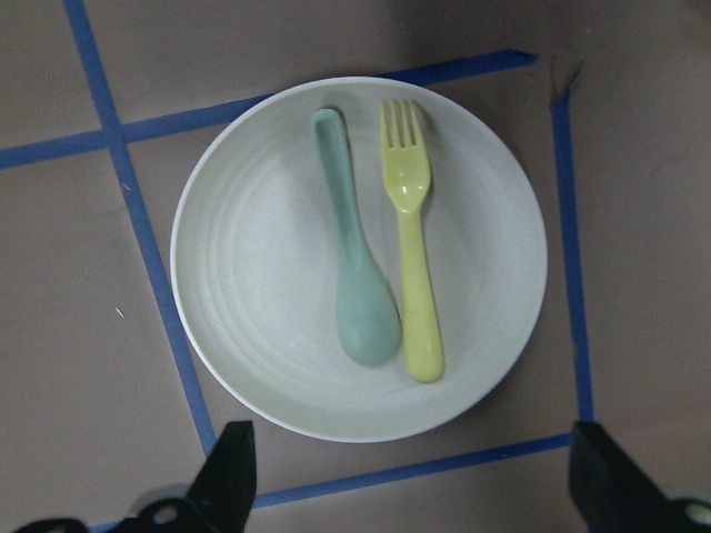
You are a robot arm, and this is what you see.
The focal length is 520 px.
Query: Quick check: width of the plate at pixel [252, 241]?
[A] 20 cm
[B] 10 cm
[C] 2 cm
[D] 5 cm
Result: A
